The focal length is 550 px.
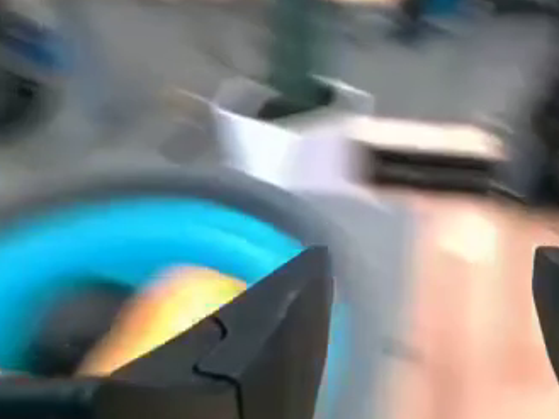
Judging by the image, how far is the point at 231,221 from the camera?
0.271 metres

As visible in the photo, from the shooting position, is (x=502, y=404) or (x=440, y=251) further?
(x=440, y=251)

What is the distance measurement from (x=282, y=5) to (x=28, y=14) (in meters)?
3.005

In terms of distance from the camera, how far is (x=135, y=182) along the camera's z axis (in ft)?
0.930

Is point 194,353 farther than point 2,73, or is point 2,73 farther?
point 2,73

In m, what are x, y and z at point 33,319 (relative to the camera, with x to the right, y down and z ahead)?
(-0.111, 0.050, 0.282)

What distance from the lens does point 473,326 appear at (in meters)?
0.475

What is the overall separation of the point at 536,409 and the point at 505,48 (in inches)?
131.85

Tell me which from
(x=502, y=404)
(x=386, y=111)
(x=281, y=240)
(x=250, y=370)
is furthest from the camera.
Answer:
(x=386, y=111)

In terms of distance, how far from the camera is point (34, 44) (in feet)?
10.324

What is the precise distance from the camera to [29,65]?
303.7 centimetres

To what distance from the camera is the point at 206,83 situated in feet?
10.155

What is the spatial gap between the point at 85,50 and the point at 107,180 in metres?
2.648

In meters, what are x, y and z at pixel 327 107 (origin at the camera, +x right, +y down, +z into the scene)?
(0.050, -0.104, 0.560)

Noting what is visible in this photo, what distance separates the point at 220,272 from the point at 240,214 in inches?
1.14

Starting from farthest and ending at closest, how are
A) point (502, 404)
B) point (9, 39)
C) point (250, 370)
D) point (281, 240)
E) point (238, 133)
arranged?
point (9, 39)
point (238, 133)
point (502, 404)
point (281, 240)
point (250, 370)

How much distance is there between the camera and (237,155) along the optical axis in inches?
22.39

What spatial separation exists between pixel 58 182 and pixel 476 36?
370.8 cm

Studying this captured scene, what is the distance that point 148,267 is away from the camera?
28.6cm

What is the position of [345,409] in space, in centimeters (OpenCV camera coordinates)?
(3.1, 9.1, 25.3)

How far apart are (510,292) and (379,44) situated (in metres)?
3.177

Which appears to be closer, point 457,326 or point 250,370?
point 250,370

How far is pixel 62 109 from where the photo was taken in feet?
10.018
